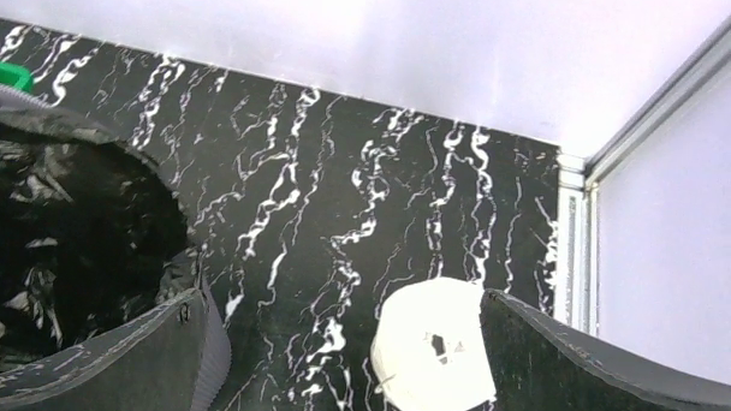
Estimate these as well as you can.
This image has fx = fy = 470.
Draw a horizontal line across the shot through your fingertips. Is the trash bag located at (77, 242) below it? no
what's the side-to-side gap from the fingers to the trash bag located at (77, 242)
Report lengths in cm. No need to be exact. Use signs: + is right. -22
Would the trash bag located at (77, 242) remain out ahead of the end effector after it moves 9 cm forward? yes
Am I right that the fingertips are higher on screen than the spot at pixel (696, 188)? no
